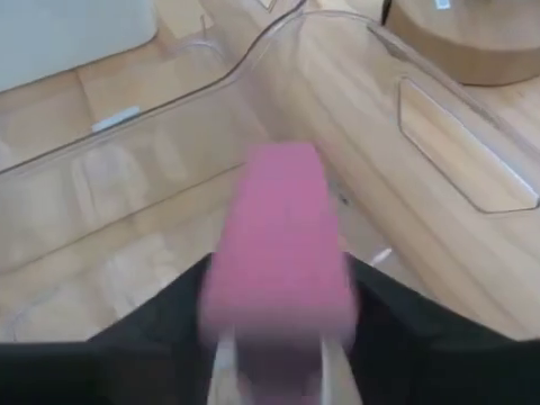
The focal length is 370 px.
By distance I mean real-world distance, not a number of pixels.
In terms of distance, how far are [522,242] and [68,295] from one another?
0.278 metres

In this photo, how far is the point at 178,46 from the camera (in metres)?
0.330

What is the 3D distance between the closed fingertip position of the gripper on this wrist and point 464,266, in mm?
159

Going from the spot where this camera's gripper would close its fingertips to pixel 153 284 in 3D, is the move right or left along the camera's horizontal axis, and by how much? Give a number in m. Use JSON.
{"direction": "left", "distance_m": 0.073}

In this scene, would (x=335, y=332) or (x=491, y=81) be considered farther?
(x=491, y=81)

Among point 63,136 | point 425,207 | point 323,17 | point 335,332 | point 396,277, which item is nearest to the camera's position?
point 335,332

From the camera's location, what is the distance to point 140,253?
227mm

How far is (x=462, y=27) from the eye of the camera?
0.931ft

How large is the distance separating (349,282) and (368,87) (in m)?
0.251

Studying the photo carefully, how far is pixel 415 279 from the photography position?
0.712 feet

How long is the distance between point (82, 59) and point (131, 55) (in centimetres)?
4.2

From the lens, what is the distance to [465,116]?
0.919 ft

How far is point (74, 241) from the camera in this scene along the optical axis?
0.231m

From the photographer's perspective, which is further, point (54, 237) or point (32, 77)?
point (32, 77)

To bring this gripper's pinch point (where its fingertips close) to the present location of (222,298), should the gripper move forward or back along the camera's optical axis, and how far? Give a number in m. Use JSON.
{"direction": "back", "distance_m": 0.037}

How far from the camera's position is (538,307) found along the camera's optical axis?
0.210 m

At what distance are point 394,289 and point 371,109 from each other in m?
0.228

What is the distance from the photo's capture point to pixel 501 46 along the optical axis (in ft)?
0.892

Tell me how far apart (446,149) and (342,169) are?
75 mm

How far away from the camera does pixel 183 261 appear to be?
22.4cm

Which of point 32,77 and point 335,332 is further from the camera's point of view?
point 32,77

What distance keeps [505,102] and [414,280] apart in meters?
0.167

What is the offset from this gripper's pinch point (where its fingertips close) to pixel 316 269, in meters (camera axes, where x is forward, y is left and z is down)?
(-0.029, -0.007, -0.005)

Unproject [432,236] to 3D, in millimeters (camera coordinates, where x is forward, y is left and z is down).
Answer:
(231, -99, 21)

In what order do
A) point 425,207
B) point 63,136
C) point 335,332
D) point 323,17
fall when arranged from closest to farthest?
point 335,332, point 425,207, point 63,136, point 323,17

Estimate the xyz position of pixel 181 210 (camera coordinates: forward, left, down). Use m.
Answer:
(0.242, 0.060, 0.006)

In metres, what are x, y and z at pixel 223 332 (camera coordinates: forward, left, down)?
(0.070, 0.009, 0.025)
